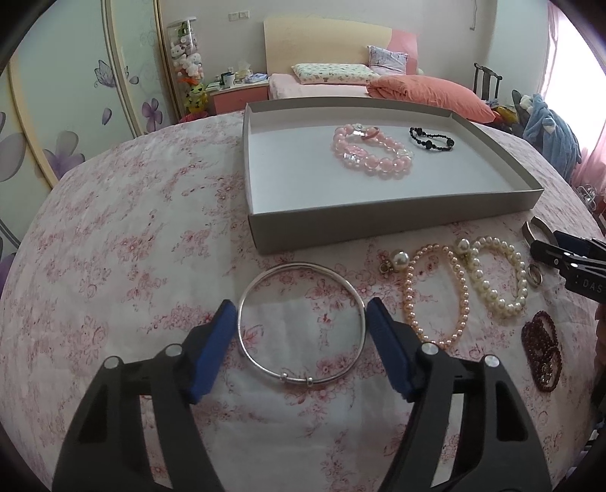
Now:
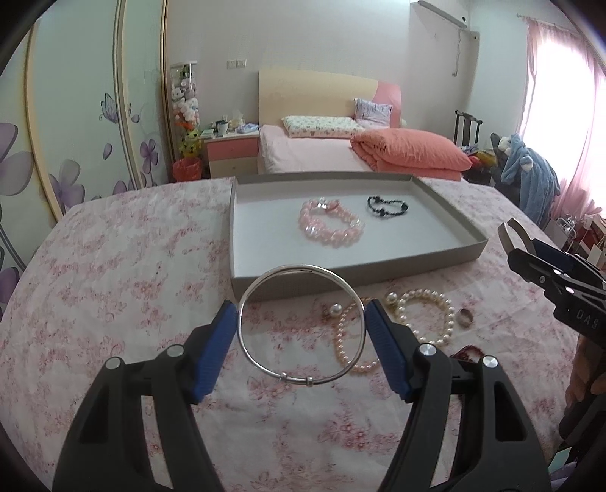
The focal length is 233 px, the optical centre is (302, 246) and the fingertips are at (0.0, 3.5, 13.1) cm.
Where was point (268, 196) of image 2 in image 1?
[290, 123]
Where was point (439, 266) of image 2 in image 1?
[498, 212]
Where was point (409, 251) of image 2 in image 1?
[468, 189]
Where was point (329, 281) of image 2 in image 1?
[385, 221]
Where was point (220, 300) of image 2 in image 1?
[232, 254]
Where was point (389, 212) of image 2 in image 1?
[436, 145]
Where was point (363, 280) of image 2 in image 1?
[425, 220]
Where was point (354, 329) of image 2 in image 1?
[425, 287]
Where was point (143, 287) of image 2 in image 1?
[132, 244]
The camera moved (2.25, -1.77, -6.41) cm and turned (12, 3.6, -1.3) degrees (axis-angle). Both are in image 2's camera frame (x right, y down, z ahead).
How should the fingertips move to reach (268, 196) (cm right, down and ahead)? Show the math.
Same point in image 1: (290, 123)
Lens distortion: too large to triangulate
Depth by eye ~ 34.7 cm
Right of the camera ~ -5.2 cm
Down from the camera ~ -7.7 cm
Offset = (right, down, depth) - fingertips = (-5.2, -7.7, 34.7) - (0.0, 3.5, 13.1) = (-5.2, -11.2, 21.6) cm
Would closing now pinch that exact spot? no
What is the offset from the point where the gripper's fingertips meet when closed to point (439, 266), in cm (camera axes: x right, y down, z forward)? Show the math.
Same point in image 1: (498, 212)
Lens distortion: too large to triangulate
Depth by eye ~ 24.3 cm
Right of the camera ~ 16.3 cm
Down from the camera ~ 2.4 cm
Offset = (right, down, depth) - fingertips = (16.3, 2.4, 24.3) - (0.0, 3.5, 13.1) = (16.3, -1.1, 11.2) cm
Would closing now pinch that exact spot? no
